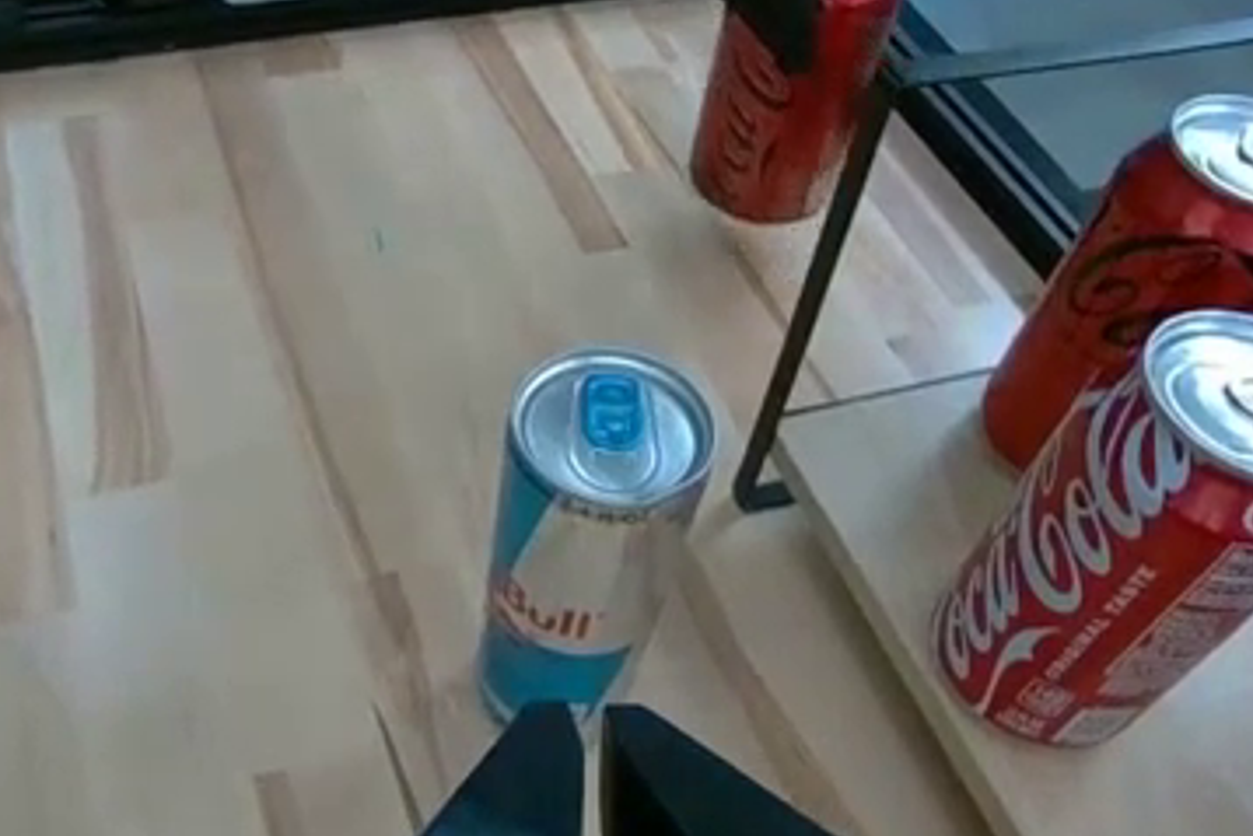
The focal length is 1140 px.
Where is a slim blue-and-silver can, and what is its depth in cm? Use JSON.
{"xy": [589, 533], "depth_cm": 28.0}
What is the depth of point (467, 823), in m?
0.078
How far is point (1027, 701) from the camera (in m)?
0.321
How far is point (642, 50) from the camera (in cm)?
62.4
